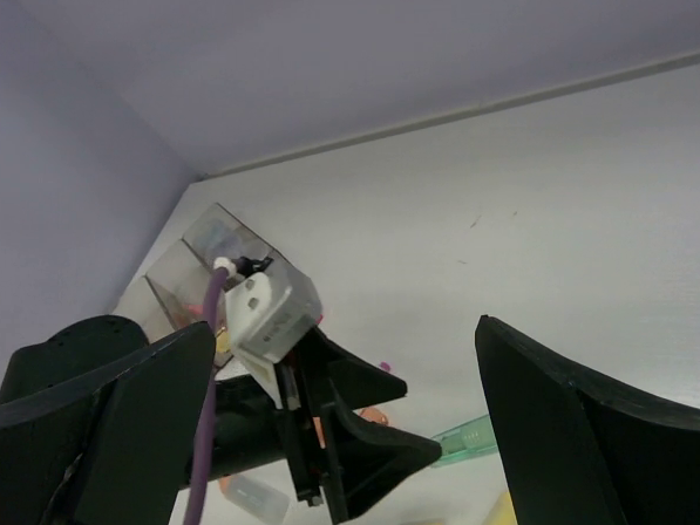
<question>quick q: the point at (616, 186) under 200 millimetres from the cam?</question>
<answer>No.</answer>
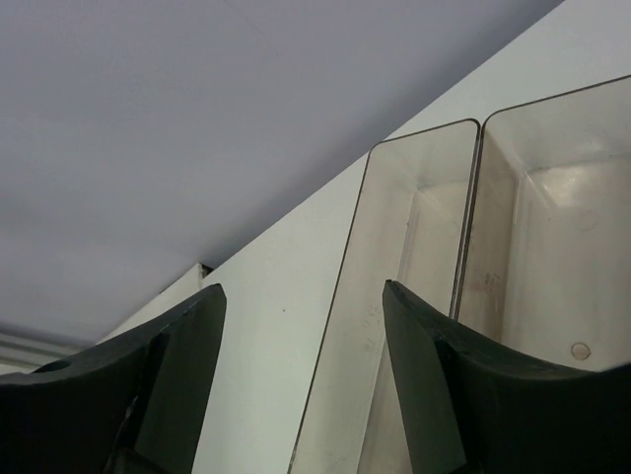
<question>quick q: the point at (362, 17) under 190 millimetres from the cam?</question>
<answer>No.</answer>
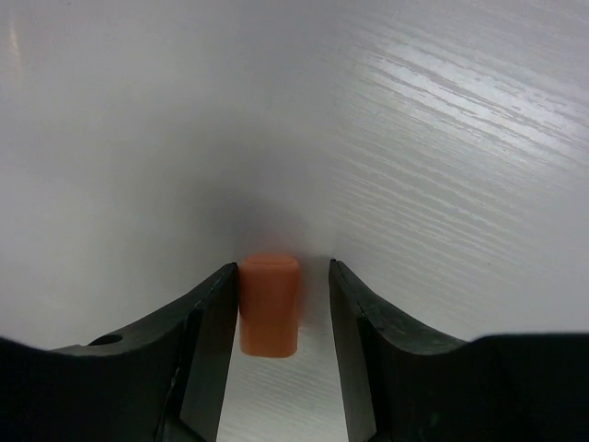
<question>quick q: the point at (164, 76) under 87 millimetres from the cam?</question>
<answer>No.</answer>
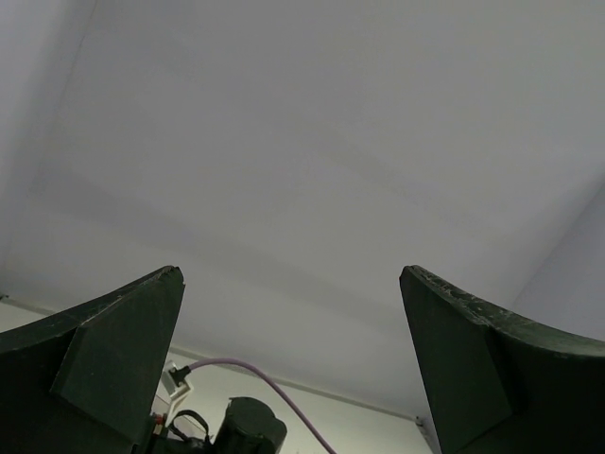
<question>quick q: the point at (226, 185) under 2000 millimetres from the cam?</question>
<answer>Yes.</answer>
